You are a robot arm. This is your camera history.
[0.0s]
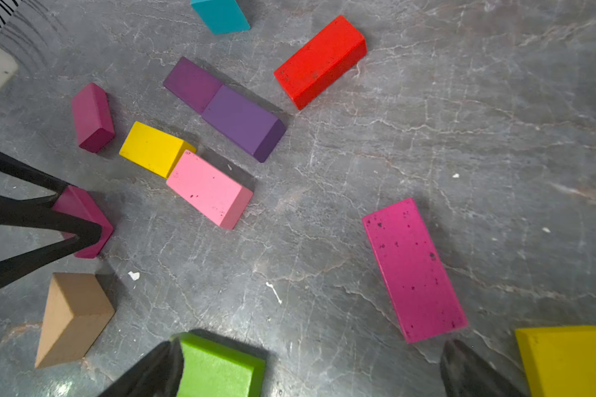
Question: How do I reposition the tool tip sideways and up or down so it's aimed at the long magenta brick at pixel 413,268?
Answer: right: 0.049m, up: 0.000m

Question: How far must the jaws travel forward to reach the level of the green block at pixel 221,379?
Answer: about 0.030m

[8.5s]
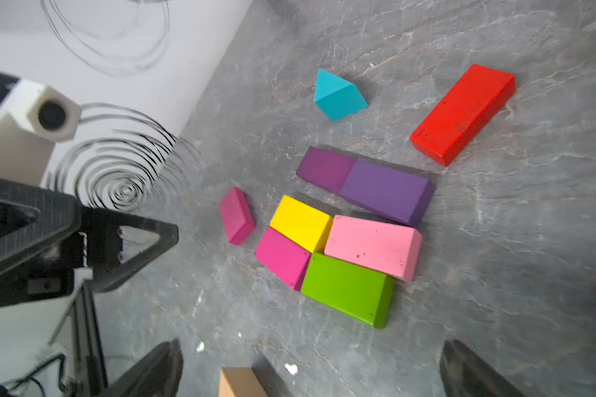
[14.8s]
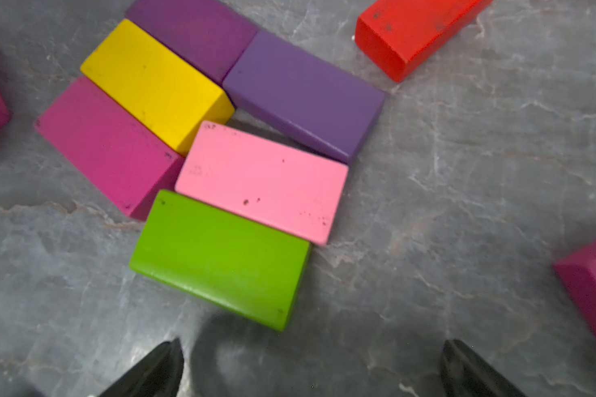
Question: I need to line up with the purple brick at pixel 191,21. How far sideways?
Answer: left: 0.054m

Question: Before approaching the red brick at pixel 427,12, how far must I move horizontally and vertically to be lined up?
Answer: right: 0.047m, up: 0.102m

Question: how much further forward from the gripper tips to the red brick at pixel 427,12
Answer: about 0.070m

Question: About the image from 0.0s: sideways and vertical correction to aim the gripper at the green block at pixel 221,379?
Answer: left: 0.051m, down: 0.062m

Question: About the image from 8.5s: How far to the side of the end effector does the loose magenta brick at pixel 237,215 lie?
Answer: left: 0.080m

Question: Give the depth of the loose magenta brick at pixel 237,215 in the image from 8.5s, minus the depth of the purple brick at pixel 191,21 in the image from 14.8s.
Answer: 0.164m

